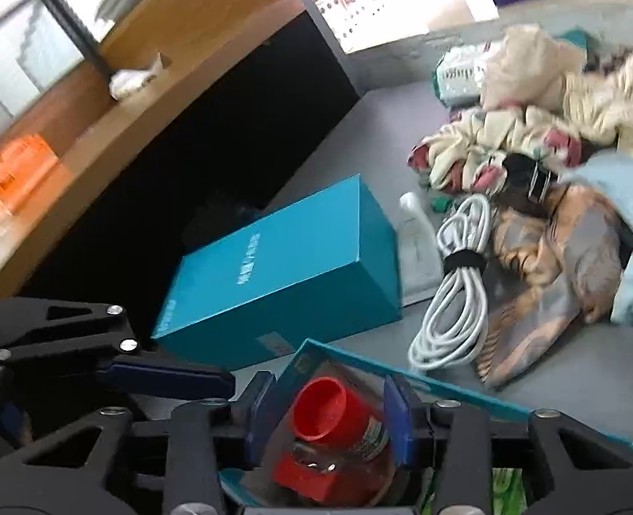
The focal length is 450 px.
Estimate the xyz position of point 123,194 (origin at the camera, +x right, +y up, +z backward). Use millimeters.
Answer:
(-172, 57, -382)

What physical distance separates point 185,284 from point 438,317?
0.631ft

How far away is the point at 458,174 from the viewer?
0.300 metres

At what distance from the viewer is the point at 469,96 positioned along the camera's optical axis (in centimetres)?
38.0

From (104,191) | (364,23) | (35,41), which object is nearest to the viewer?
(104,191)

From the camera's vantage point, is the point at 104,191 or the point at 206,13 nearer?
the point at 104,191

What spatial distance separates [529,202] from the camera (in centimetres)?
22.3

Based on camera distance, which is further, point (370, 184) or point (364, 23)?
point (364, 23)

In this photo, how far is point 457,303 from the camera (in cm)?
23.4

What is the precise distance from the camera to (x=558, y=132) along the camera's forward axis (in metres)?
0.271

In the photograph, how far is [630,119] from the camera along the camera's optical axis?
0.216 metres

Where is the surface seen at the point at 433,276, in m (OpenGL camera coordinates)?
(0.072, -0.011, -0.275)

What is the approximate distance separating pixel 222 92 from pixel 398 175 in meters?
0.198

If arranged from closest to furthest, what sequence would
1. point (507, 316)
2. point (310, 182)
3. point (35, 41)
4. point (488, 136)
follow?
point (507, 316) → point (488, 136) → point (310, 182) → point (35, 41)

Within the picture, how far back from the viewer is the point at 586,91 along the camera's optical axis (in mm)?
250

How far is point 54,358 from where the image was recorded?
6.99 inches

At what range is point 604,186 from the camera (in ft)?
0.703

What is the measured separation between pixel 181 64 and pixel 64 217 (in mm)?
311

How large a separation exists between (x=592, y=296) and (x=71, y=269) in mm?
379

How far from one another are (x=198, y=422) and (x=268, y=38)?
0.462m

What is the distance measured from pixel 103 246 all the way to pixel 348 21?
41.9 centimetres

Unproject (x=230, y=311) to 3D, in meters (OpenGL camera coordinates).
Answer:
(-0.053, -0.033, -0.279)

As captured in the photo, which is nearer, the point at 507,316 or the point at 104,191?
the point at 507,316
